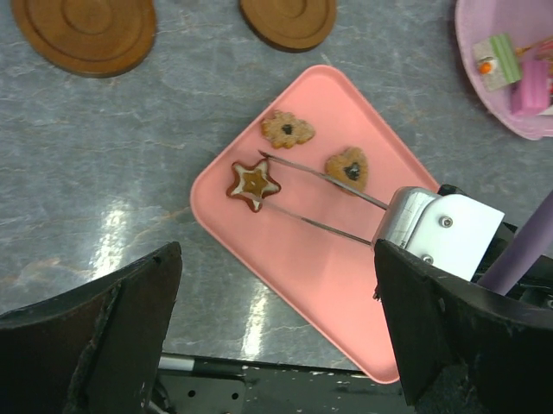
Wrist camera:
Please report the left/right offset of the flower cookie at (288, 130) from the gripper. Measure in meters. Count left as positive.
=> -0.009
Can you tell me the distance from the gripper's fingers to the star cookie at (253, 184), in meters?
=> 0.183
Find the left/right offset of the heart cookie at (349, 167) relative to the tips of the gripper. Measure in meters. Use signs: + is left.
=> -0.075
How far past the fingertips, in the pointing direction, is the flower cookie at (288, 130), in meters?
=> 0.201
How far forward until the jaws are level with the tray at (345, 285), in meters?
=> 0.090
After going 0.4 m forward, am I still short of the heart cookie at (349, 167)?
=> No.
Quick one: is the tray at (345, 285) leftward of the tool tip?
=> No.
